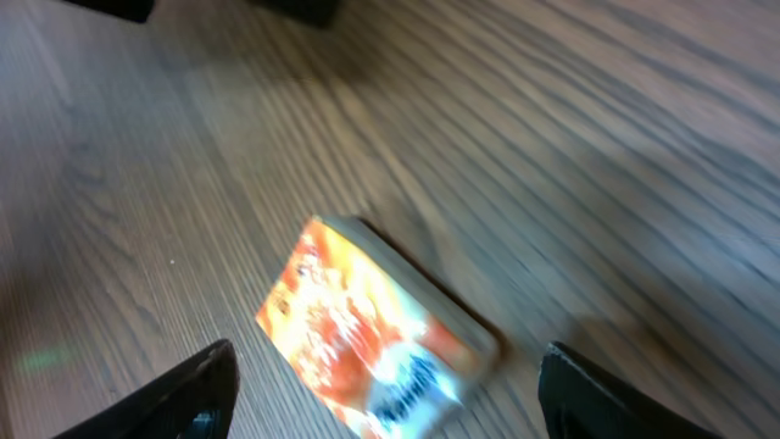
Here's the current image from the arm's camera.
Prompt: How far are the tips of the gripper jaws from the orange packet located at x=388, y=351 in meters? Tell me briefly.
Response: About 0.030 metres from the orange packet located at x=388, y=351.

